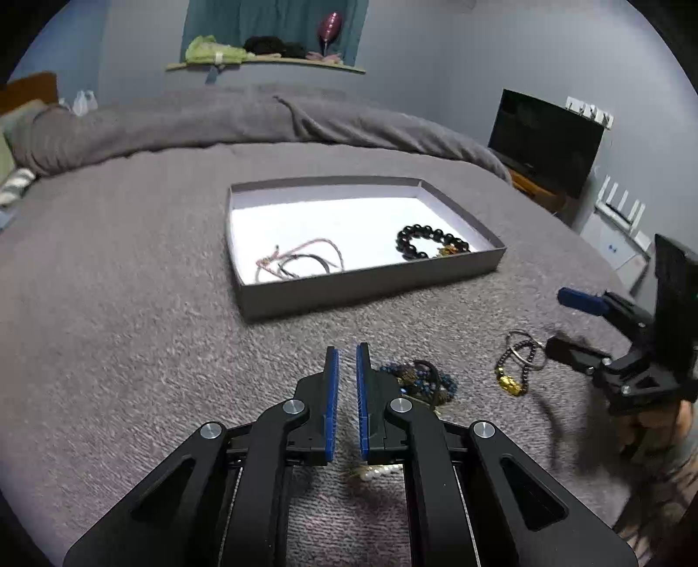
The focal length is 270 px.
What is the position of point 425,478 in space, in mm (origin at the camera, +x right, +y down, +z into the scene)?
(19, 46, 51)

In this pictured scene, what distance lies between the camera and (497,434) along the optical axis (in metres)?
0.062

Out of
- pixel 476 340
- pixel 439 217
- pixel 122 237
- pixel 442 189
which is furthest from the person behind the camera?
pixel 442 189

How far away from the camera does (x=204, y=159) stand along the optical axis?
0.462 meters

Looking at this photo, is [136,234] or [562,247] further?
[562,247]

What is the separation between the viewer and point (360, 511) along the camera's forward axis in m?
0.101

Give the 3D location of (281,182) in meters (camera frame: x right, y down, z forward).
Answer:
(-0.085, -0.133, 0.313)

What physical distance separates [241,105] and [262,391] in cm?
72.4

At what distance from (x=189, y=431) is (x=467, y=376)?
18.9cm

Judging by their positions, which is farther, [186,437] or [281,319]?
[281,319]

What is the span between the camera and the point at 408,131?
2.234ft

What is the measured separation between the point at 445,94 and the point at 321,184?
2357 millimetres

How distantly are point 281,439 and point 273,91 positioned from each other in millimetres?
1214

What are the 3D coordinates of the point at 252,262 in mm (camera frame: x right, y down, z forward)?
(-90, -23, 238)

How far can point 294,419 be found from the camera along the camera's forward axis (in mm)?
74

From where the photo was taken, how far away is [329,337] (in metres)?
0.189

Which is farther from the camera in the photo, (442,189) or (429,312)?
(442,189)

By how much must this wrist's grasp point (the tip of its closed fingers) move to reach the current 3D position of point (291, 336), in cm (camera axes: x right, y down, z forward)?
(-4.1, 0.0, 5.5)

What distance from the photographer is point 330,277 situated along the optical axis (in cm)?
19.0

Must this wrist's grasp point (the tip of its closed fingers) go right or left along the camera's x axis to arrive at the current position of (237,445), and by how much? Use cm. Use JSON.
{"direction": "left", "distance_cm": 3.4}

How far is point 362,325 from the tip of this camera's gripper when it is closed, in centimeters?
7.3

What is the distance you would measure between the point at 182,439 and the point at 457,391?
180mm

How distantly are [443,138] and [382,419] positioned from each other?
0.866 meters

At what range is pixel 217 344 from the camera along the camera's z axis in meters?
0.170

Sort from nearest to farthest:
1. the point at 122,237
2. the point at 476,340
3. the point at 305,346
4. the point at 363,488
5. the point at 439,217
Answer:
1. the point at 363,488
2. the point at 305,346
3. the point at 476,340
4. the point at 122,237
5. the point at 439,217

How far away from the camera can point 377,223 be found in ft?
1.080

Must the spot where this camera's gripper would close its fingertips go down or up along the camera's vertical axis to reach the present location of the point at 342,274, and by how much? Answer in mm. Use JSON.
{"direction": "up", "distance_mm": 44}
